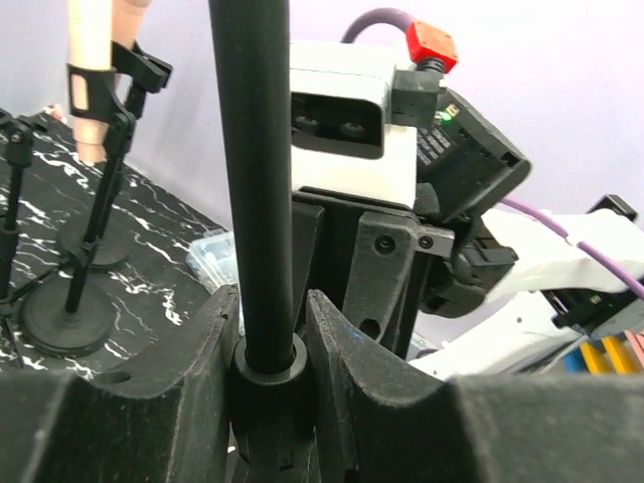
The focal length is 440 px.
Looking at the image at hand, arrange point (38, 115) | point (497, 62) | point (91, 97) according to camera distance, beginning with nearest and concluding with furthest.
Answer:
point (91, 97) < point (497, 62) < point (38, 115)

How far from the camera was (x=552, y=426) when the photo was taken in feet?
0.110

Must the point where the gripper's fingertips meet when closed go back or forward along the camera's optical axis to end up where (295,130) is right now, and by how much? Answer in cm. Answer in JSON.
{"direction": "forward", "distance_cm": 2.6}

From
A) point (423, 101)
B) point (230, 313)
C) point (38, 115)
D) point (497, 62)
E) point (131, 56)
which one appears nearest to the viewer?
point (230, 313)

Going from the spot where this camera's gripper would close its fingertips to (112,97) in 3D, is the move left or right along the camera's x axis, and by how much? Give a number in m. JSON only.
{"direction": "left", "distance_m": 0.172}

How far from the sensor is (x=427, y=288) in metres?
0.291

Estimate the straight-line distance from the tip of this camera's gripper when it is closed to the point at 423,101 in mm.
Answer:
89

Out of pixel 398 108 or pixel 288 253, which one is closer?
pixel 288 253

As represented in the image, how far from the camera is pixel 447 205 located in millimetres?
243

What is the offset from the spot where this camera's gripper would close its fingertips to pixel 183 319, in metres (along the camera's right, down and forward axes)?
(-0.189, 0.097, 0.482)

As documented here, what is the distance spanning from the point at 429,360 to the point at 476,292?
1.083ft

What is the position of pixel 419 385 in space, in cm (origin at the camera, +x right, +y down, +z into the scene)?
(1.6, 2.3, 7.2)

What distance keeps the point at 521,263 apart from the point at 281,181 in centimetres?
29.5

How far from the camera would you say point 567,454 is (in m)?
0.032

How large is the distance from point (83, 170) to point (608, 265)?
0.759m

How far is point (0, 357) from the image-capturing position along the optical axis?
454 mm

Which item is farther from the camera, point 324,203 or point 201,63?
point 201,63

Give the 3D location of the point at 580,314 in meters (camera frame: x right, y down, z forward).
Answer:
(0.257, 0.073, 0.458)

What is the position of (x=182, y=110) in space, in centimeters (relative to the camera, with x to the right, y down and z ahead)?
(-25.3, -23.8, 76.8)

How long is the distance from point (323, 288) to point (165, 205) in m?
0.664

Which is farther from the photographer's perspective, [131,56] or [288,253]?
[131,56]

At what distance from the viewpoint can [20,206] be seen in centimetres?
60.9

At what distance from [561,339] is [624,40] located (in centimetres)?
39.8

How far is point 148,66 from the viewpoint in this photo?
0.466 meters

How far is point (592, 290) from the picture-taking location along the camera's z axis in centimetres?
45.2

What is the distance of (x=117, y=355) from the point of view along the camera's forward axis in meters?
0.534
